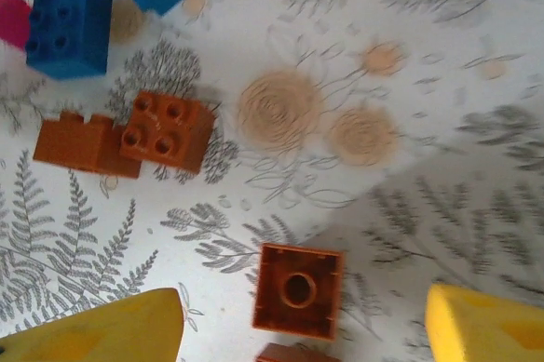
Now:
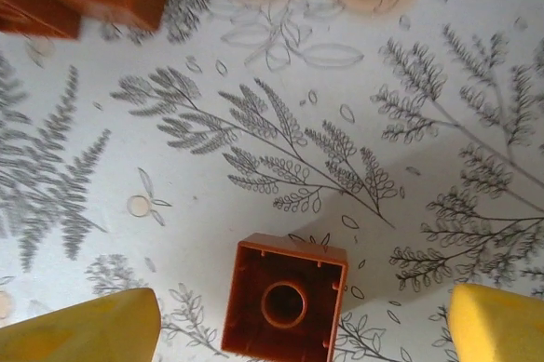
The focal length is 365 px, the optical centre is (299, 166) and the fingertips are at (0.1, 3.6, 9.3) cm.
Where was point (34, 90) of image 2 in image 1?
[102, 217]
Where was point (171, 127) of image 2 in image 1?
[206, 250]
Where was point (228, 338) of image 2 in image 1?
out of view
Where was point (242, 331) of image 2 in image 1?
out of view
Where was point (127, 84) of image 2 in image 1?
[173, 215]
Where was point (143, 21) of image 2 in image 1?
[188, 172]
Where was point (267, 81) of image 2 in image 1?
[281, 217]
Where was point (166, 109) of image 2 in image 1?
[202, 236]
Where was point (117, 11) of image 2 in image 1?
[170, 166]
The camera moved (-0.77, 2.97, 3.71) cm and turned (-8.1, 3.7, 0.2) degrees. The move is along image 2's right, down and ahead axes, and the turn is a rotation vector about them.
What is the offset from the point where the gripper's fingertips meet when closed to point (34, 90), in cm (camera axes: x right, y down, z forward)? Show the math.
In image 1: (102, 217)
Lens distortion: small
Without the rotation = (102, 217) rotated by (8.1, -3.7, -0.2) degrees = (73, 167)
Shift in y = 167 - 90 = 77 px
Pixels from centre = 167 - 166 = 1 px
Depth = (focal length × move down - pixels from centre × move ahead) / shift = (365 × 2.97 - 1 × 3.71) / 77 = (1084.05 - 3.71) / 77 = 1080.34 / 77 = 14.0 cm
Right of the camera ≈ -10.4 cm
Down from the camera ≈ -2.9 cm
From the fingertips = (right, down, depth) - fingertips = (-10.4, -2.9, 14.0) - (0.1, 3.6, 9.3) = (-10.5, -6.5, 4.7) cm
Between the fingers? no
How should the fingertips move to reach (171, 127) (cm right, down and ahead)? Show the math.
In image 1: (206, 250)
Lens distortion: small
Without the rotation = (206, 250) rotated by (8.1, -3.7, -0.2) degrees = (183, 198)
Shift in y = 198 - 127 = 71 px
Pixels from centre = 198 - 166 = 32 px
Depth = (focal length × move down - pixels from centre × move ahead) / shift = (365 × 2.97 - 32 × 3.71) / 71 = (1084.05 - 118.72) / 71 = 965.33 / 71 = 13.6 cm
Right of the camera = (x - centre x) × depth / focal length = (171 - 299) × 13.6 / 365 = -4.8 cm
Down from the camera = (y - centre y) × depth / focal length = (127 - 166) × 13.6 / 365 = -1.5 cm
From the fingertips = (right, down, depth) - fingertips = (-4.8, -1.5, 13.6) - (0.1, 3.6, 9.3) = (-4.9, -5.1, 4.3) cm
Between the fingers? no
